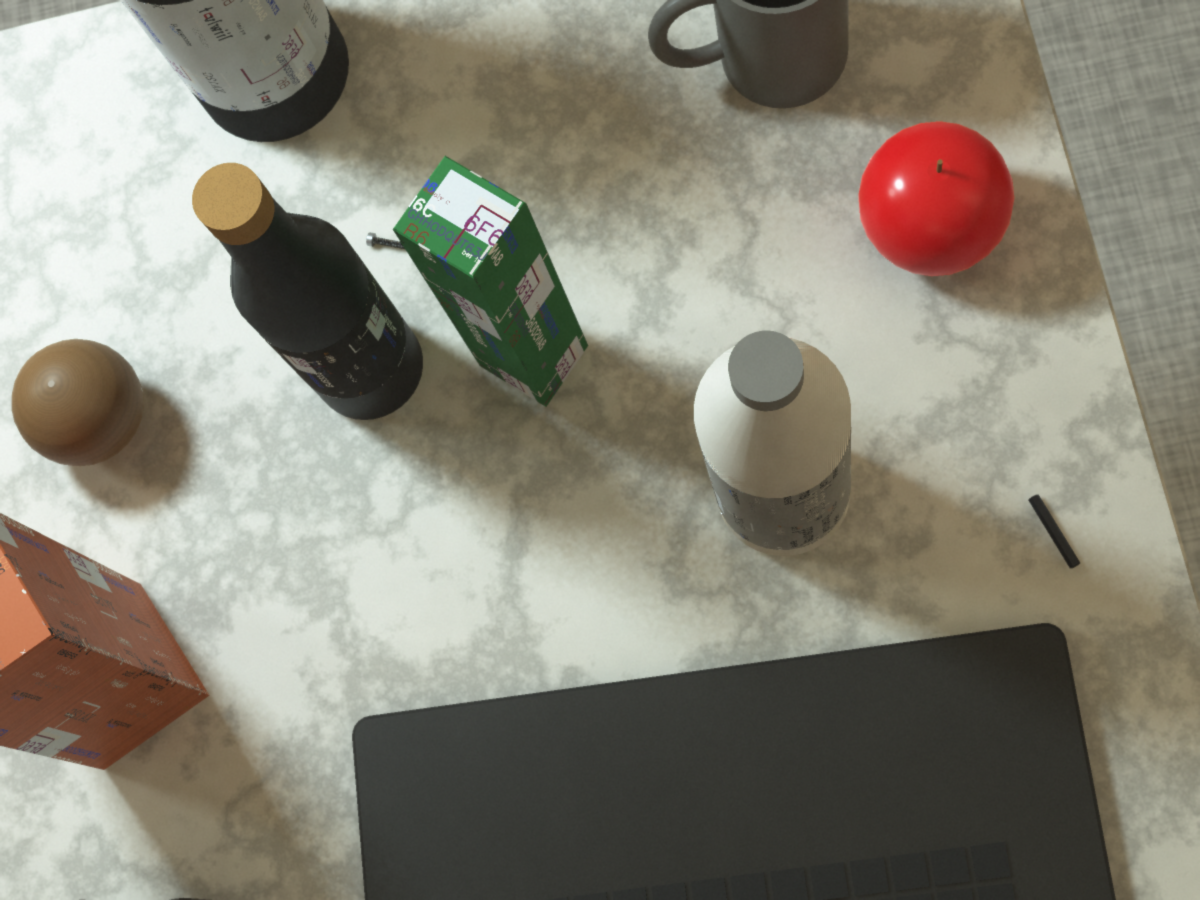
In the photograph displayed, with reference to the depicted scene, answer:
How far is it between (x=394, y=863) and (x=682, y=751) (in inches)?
5.95

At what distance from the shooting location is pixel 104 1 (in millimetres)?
2091

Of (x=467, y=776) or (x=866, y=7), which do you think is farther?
(x=866, y=7)

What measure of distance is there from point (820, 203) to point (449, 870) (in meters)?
0.39

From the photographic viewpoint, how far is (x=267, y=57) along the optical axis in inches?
36.73

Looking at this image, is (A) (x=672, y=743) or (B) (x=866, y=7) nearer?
(A) (x=672, y=743)

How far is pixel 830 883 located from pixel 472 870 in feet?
0.57

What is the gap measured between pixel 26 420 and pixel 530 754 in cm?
30.8

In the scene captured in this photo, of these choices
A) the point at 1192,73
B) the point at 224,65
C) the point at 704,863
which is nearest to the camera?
the point at 704,863

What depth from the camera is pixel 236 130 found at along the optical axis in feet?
3.30

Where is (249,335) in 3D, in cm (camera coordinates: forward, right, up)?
(98.5, -19.0, 6.2)

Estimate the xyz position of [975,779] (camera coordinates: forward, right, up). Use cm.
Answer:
(86.2, 17.8, -15.6)

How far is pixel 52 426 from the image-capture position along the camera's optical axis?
3.020ft

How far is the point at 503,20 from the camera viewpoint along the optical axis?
101.4cm

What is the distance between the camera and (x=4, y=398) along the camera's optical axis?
3.261ft

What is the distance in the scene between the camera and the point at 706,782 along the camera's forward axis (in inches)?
34.58

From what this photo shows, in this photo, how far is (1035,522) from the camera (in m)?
0.90
